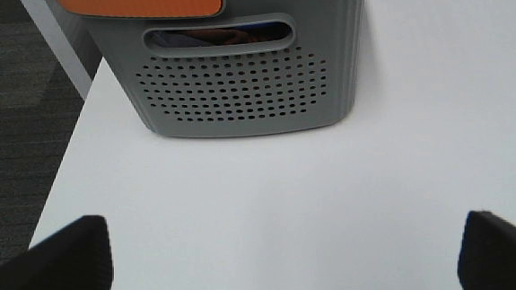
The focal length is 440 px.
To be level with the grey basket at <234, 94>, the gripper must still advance 11.5in.
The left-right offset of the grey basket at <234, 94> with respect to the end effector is 1.7in to the left.
